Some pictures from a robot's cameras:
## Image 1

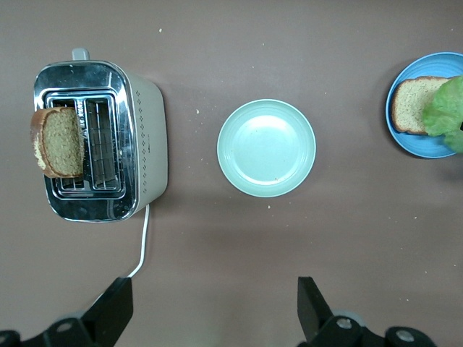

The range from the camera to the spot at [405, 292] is 24.6 inches.
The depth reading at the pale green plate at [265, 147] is 23.0 inches.
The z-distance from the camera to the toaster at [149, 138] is 19.1 inches.
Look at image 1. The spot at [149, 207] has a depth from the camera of 24.7 inches.
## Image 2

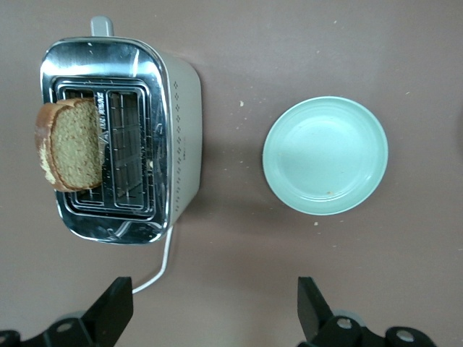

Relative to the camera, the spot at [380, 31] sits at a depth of 16.7 inches.
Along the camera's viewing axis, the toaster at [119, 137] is 13.5 inches out.
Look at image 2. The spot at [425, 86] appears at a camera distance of 17.2 inches.
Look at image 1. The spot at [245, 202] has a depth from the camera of 24.1 inches.
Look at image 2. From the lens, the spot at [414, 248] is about 20.0 inches away.
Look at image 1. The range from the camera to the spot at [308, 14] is 21.5 inches.
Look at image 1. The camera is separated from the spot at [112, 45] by 22.7 inches.
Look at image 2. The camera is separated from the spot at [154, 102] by 12.2 inches.
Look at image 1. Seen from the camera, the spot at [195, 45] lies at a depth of 22.4 inches.
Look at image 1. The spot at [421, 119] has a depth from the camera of 21.3 inches.
